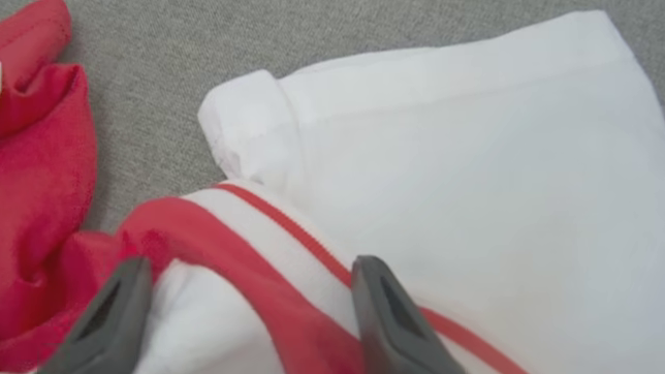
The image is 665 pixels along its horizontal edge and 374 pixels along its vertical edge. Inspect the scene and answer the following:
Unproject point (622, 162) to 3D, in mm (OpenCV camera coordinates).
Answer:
(73, -6, 137)

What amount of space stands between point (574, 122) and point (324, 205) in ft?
0.229

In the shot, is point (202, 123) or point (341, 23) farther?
point (341, 23)

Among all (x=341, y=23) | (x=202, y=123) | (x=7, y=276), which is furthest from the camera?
(x=341, y=23)

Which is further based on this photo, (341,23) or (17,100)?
(341,23)

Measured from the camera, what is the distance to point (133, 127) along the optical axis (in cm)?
15.1

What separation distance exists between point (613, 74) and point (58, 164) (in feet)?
0.510

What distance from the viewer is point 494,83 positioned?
0.149m

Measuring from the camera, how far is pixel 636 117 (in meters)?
0.145

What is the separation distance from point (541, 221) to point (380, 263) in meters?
0.050

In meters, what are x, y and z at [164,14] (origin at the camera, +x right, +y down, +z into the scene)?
(-0.058, -0.059, 0.171)

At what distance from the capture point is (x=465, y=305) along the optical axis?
0.396 feet

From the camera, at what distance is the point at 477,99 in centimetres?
14.7

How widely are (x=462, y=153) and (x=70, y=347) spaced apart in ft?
0.344

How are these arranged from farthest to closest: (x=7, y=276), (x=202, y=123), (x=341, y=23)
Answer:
(x=341, y=23) → (x=202, y=123) → (x=7, y=276)

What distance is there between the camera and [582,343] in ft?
0.384

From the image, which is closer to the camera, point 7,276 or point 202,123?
point 7,276

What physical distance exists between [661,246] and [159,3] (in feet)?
0.541

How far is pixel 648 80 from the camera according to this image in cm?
15.7

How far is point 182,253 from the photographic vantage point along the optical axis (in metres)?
0.106

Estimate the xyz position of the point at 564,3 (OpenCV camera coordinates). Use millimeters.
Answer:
(72, -57, 171)

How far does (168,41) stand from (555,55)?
118 millimetres

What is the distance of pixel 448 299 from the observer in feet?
0.398
